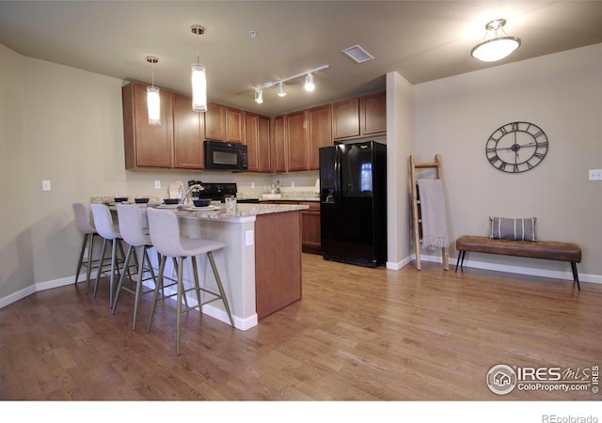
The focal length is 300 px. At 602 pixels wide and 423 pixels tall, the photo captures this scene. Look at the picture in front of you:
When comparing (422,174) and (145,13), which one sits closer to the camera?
(145,13)

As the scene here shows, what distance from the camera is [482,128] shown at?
3699mm

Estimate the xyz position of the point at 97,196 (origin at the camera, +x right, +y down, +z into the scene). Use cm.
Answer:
(-242, -17, 355)

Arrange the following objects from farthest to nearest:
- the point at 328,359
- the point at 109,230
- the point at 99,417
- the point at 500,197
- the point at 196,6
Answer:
the point at 500,197 → the point at 109,230 → the point at 196,6 → the point at 328,359 → the point at 99,417

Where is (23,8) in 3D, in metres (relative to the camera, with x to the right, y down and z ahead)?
(-2.07, -1.51, 2.23)

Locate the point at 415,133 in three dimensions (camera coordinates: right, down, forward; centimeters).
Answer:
(161, -109, 420)

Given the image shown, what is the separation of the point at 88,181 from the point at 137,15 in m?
2.03

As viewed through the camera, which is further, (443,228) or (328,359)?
(443,228)

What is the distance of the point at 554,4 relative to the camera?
2.31 metres

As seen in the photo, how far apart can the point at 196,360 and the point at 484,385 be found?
1.63 m

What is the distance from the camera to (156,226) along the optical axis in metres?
2.04

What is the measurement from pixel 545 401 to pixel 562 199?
2717mm

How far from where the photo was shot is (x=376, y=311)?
2527 millimetres

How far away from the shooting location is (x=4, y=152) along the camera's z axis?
2.83 metres

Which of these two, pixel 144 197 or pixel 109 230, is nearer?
pixel 109 230

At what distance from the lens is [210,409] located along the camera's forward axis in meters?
1.43

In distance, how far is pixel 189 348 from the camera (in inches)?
77.9

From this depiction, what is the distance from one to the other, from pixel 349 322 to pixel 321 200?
7.37ft

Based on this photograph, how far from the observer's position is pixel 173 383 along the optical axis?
5.31 ft

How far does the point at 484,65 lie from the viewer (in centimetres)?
352

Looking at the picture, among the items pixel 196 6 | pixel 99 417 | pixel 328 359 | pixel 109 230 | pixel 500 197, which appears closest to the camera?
pixel 99 417

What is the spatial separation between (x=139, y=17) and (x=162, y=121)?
63.3 inches

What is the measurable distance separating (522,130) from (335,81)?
2287 millimetres
